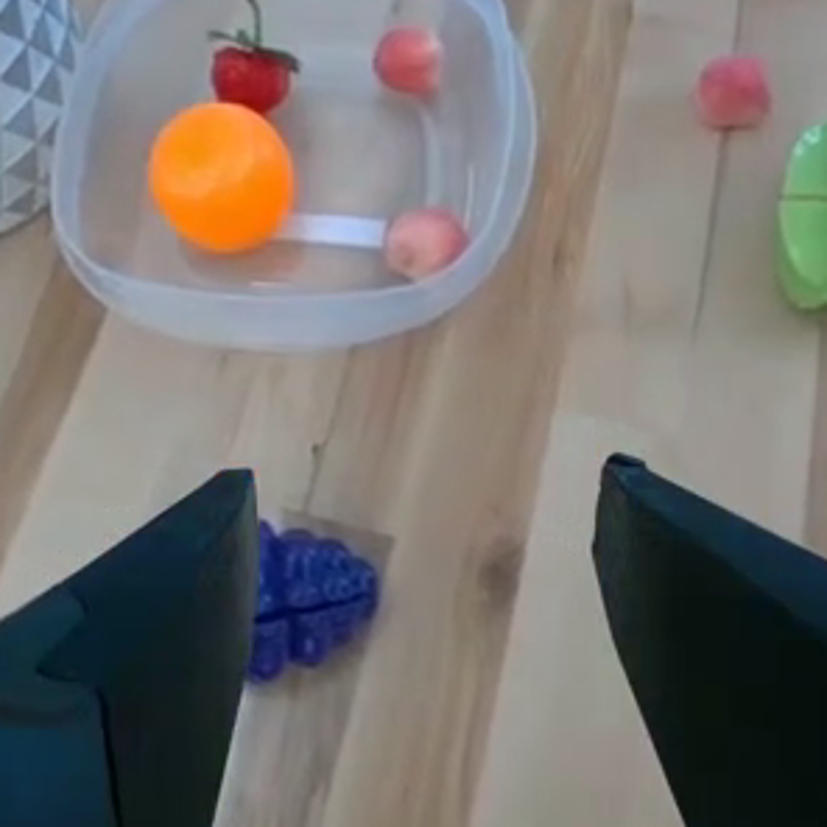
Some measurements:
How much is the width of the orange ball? ~5.2 centimeters
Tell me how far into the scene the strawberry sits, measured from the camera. ~35.7 centimeters
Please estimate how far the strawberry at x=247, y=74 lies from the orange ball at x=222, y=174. ~5.9 centimeters
